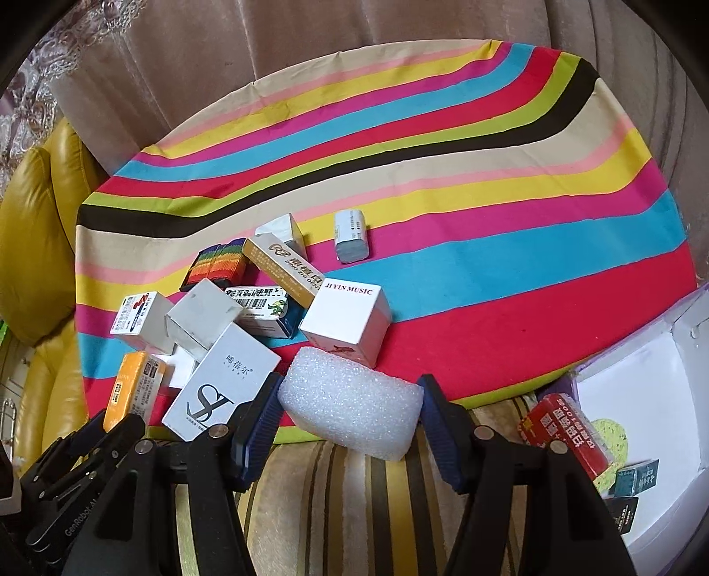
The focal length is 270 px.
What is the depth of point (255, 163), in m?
0.449
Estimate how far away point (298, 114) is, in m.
0.443
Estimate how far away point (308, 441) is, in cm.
16.2
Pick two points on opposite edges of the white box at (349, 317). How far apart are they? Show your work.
Physical span ~ 5.2 cm
Endpoints: (312, 303), (386, 331)
Apparent span = sqrt((386 - 312)**2 + (331 - 303)**2) = 79 px
